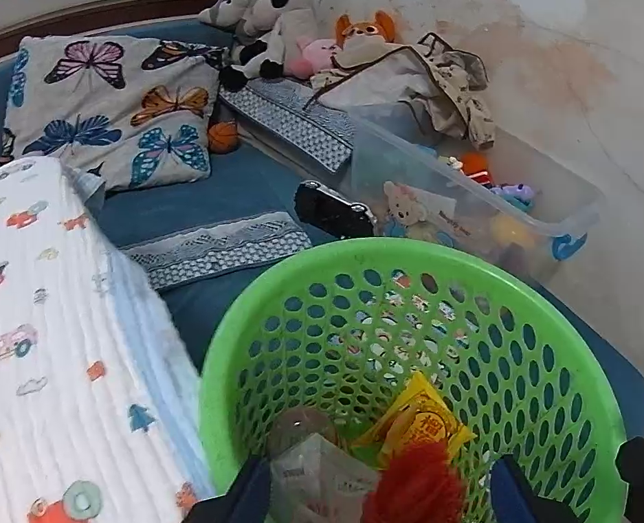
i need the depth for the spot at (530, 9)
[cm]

67.3 cm

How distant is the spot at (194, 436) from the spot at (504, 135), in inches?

32.9 in

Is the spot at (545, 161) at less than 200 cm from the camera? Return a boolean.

true

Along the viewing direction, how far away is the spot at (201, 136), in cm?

104.9 cm

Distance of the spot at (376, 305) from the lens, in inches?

13.3 in

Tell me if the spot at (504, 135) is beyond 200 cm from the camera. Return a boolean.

false

